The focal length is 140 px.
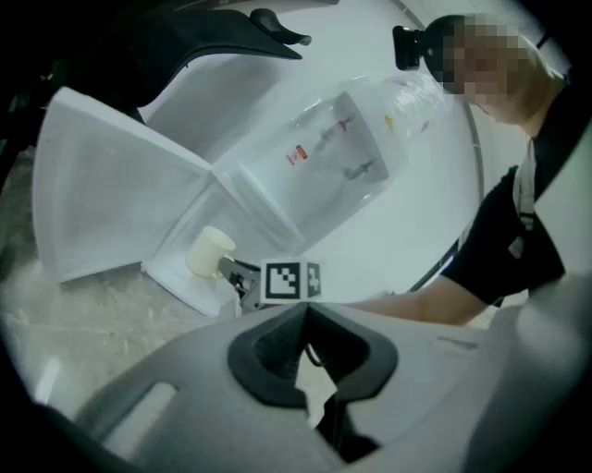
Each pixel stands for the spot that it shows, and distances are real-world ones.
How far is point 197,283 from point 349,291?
3.406 ft

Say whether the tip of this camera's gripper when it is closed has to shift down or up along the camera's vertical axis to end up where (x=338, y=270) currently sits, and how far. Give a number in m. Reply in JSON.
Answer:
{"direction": "down", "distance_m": 0.195}

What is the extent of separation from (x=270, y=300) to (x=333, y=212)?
0.245 m

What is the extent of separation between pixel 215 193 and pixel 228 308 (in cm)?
43.7

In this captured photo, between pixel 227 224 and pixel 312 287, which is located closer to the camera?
pixel 312 287

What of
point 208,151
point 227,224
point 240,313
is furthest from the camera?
point 208,151

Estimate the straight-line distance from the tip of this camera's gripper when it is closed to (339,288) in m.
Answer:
1.019

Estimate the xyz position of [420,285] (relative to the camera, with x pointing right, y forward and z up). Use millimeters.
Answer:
(1915, 1743, -800)

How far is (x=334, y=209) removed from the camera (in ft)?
1.088

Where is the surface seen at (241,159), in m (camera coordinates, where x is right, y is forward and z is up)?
(-0.114, 0.240, 0.148)

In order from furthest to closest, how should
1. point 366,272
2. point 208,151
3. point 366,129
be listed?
point 366,272
point 208,151
point 366,129

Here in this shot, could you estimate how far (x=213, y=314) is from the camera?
387 mm

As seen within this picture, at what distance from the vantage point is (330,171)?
302 millimetres

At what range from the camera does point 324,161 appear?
0.291 metres

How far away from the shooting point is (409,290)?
132.3cm

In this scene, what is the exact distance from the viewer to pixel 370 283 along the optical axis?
1074mm

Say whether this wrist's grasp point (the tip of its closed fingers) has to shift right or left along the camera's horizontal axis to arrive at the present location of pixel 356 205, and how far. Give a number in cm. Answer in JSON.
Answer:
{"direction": "right", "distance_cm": 13.4}

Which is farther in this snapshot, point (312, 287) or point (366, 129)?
point (366, 129)

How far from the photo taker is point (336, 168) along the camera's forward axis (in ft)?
0.987

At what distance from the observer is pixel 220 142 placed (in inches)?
22.28

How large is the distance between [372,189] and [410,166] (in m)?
0.811

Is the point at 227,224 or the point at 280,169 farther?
the point at 227,224

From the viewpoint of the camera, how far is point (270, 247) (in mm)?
347

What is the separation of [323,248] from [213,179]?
0.712 m

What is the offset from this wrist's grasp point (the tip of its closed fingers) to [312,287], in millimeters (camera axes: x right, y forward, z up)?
(9, 80, -22)

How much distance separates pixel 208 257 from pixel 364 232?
87.6cm

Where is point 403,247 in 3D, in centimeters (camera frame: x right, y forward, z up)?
(86.6, 100.8, -10.1)
